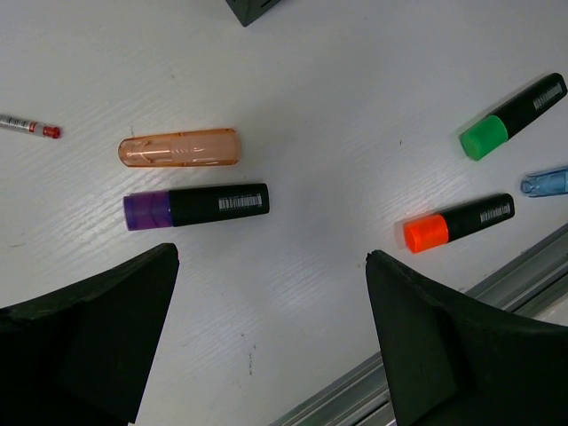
Q: Exercise: find the lateral displacement from the fingertips to the thin red-tipped pen.
A: 16.9 cm left
Q: Current distance from fingertips to the purple marker at pixel (195, 205)?
A: 12.1 cm
Q: Please report the distance between the lens and the peach marker at pixel (179, 147).
A: 24.8 cm
Q: Robot, how far forward along the gripper's pointing direction is the thin red-tipped pen from your fingertips?
A: 11.2 cm
Q: Operator question: is the peach marker at pixel (179, 147) to the gripper's left in this view? Reply YES or NO.
A: YES
